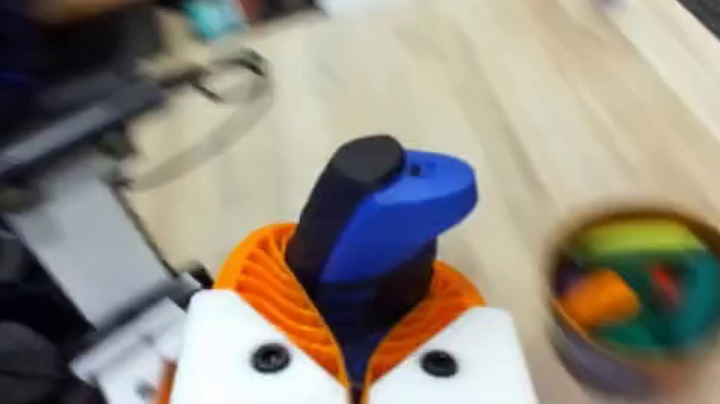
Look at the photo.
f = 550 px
estimated depth of the spot at pixel (286, 55) (metres): 0.820
estimated depth of the spot at pixel (550, 300) (metres): 0.412
estimated depth of the spot at pixel (109, 334) (metres): 0.348
